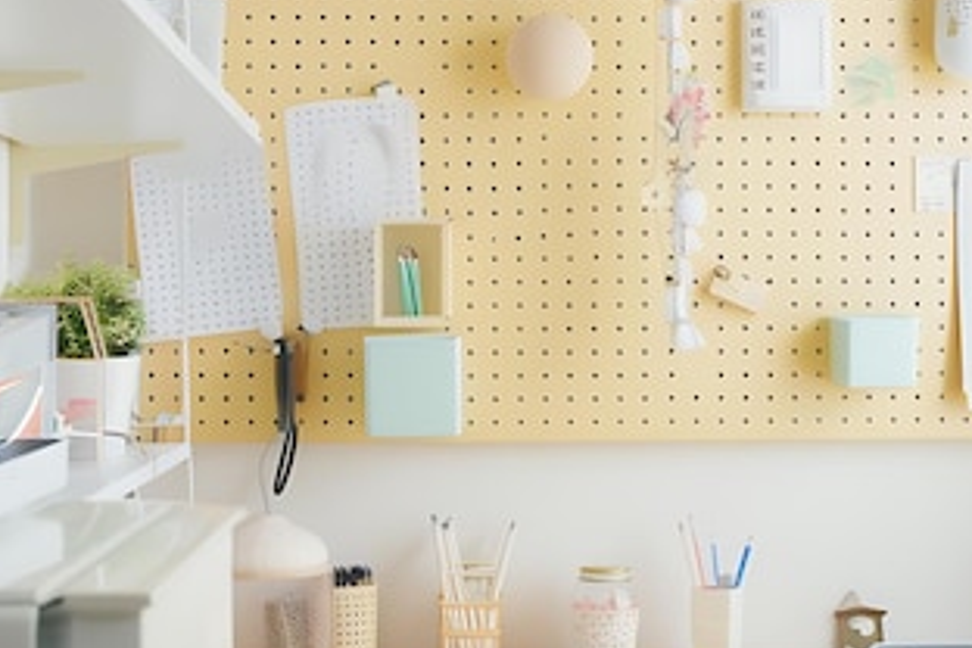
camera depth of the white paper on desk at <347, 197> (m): 2.52
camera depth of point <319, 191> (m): 2.52
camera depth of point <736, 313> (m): 2.54
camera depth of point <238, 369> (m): 2.51
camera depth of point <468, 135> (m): 2.53
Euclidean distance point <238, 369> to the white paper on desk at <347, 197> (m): 0.23
